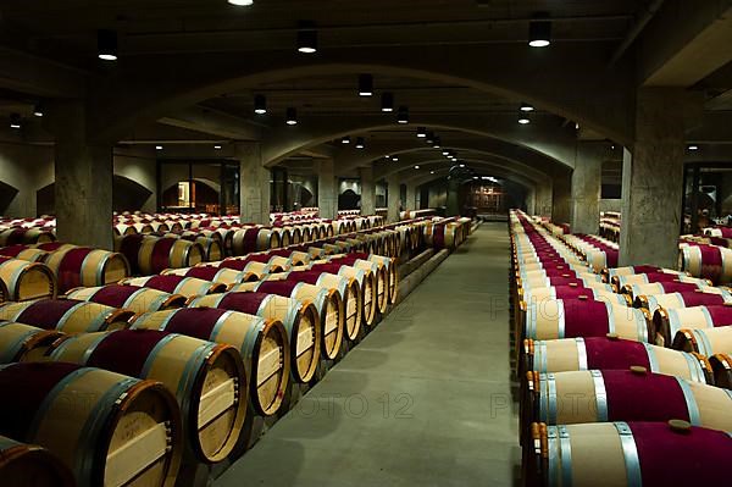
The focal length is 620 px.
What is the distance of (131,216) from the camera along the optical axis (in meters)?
20.0

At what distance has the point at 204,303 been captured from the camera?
16.1 ft

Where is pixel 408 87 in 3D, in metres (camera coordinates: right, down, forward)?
(0.81, -3.02, 12.07)

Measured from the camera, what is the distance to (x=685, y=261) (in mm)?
9156

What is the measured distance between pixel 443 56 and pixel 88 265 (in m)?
5.54

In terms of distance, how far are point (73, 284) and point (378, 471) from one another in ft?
17.7

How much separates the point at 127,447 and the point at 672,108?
798 centimetres

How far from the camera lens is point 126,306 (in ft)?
16.0

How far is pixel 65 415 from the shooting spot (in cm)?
250

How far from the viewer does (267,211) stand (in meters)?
17.3

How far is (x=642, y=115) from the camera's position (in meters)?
8.34

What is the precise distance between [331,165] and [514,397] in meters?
20.0

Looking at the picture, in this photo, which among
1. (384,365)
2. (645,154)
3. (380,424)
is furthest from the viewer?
(645,154)

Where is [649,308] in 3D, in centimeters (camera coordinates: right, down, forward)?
(236, 54, 518)

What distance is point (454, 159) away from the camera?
30391 mm

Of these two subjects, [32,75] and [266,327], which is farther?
[32,75]

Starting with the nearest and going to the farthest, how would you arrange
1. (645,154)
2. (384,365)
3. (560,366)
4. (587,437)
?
1. (587,437)
2. (560,366)
3. (384,365)
4. (645,154)

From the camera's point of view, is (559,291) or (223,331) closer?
(223,331)

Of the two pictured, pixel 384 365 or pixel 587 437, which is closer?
pixel 587 437

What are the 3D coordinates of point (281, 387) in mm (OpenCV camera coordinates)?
(-617, 1048, 4543)

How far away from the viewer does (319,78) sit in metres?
11.4

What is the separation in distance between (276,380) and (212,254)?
7072 millimetres

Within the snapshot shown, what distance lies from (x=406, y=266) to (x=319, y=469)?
9.99 metres
